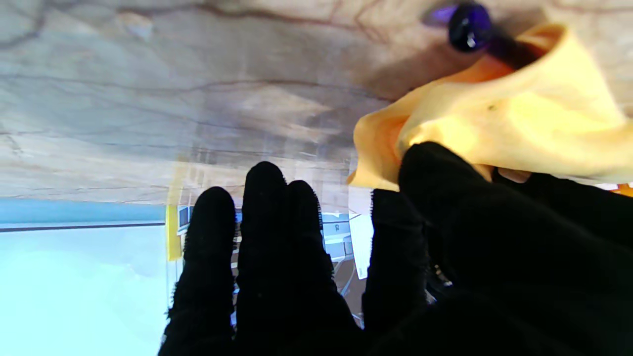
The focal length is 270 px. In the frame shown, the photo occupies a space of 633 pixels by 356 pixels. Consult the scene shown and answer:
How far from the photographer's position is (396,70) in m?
0.086

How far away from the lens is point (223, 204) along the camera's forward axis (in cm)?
11.5

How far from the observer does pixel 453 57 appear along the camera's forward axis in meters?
0.080

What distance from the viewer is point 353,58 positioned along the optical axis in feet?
0.260

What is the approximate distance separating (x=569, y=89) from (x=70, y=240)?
379 millimetres

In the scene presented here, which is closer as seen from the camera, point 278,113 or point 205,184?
point 278,113

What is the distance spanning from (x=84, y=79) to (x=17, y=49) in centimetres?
1.6

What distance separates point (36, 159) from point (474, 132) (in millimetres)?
224

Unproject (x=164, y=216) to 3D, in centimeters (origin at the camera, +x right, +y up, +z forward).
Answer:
(-17.9, -4.6, 31.8)

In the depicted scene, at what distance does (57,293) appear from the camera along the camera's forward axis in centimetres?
24.6

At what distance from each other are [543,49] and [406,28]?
3.8 cm

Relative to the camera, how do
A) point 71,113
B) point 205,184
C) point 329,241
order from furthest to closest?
point 329,241, point 205,184, point 71,113

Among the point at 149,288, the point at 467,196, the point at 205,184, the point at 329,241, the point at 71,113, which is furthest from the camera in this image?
the point at 329,241

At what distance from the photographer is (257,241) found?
0.324 feet

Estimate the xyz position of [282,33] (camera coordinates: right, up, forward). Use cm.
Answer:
(-0.9, 3.7, 6.9)

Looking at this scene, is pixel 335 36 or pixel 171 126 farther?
pixel 171 126

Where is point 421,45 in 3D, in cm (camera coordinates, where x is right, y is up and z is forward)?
(2.9, 3.7, 7.5)

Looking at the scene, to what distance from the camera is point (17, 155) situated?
143mm

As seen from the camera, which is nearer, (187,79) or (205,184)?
(187,79)

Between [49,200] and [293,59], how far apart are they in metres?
0.315

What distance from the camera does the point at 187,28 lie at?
0.066 m

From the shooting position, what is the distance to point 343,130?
12.8cm

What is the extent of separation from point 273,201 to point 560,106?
4.15 inches
